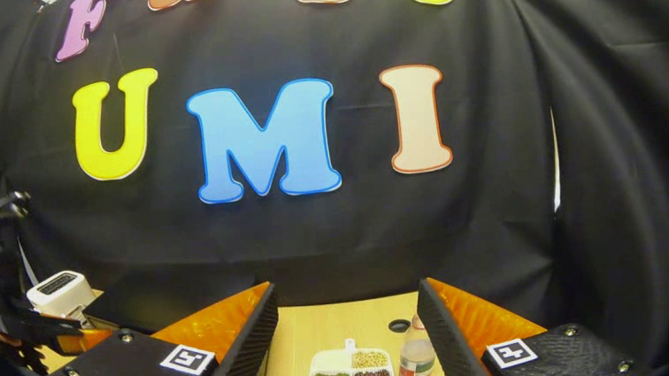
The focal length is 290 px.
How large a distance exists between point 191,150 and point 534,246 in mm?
913

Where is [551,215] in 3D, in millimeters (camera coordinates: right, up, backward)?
(556, -93, -572)

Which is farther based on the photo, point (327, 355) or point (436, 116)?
point (436, 116)

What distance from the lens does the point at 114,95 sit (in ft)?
1.767

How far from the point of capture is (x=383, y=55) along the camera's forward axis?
2.054 feet

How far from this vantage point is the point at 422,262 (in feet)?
2.285

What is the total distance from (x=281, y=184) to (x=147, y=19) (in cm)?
64.5

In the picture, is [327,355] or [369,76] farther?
[369,76]

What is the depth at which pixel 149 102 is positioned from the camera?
56.4 centimetres

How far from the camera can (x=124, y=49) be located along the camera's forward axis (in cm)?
51.5

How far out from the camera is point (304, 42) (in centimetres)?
60.8

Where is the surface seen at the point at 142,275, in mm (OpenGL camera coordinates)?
(-543, -293, -633)

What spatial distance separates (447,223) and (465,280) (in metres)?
0.195

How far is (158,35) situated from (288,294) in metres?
0.841

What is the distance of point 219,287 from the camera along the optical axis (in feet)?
2.087

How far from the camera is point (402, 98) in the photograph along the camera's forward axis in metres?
0.641

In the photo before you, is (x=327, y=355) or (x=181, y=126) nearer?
(x=327, y=355)

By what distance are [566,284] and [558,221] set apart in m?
0.199

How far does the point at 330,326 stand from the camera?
0.593 metres

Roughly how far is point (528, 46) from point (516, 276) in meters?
0.713

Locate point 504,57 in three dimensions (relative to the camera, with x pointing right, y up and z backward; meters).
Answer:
(0.460, 0.390, -0.585)
